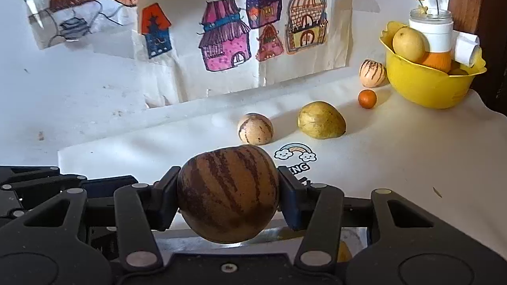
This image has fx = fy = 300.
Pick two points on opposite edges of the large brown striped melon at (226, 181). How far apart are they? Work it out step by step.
Physical size ≈ 4.0 cm
Edges: (219, 148), (239, 242)
Apparent size = sqrt((239 - 219)^2 + (242 - 148)^2) = 96 px
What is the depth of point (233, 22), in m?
0.431
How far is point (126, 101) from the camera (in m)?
0.453
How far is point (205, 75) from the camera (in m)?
0.460
